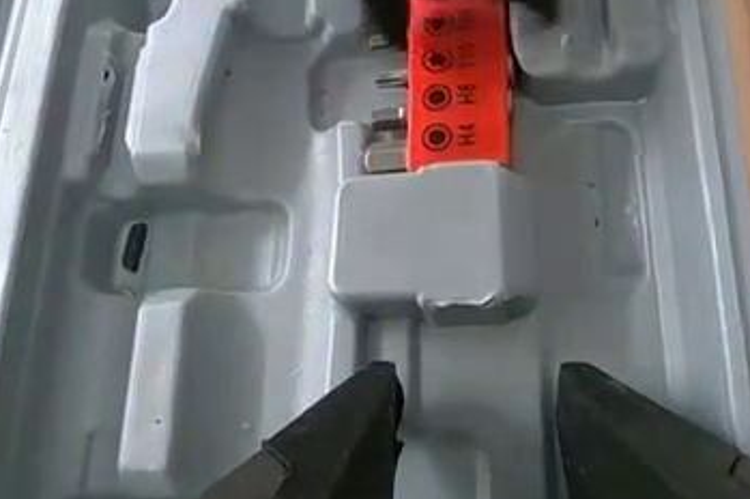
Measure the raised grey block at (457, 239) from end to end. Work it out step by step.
True size ≈ 3.1 cm
Endpoints: (334, 239), (536, 239)
Size in the image = 536 − 334 = 202 px
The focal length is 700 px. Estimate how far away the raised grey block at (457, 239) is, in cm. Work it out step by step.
Distance from the camera = focal length × true size ÷ size in the image = 700 × 3.1 ÷ 202 = 10.7 cm
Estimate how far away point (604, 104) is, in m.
0.12
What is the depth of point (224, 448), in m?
0.11
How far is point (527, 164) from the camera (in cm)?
11.9
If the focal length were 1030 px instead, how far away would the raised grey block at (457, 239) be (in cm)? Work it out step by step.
Distance from the camera = focal length × true size ÷ size in the image = 1030 × 3.1 ÷ 202 = 15.8 cm
